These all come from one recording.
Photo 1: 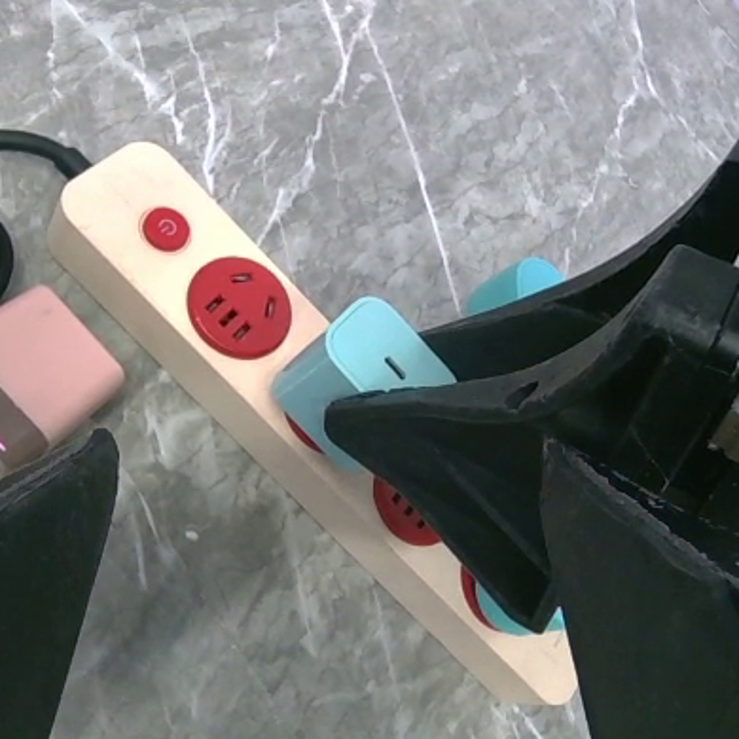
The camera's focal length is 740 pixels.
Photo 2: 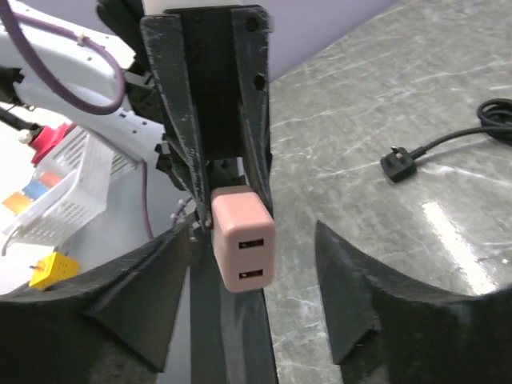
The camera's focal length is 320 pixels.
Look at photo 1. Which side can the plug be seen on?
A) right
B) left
B)
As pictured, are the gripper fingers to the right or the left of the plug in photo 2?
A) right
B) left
B)
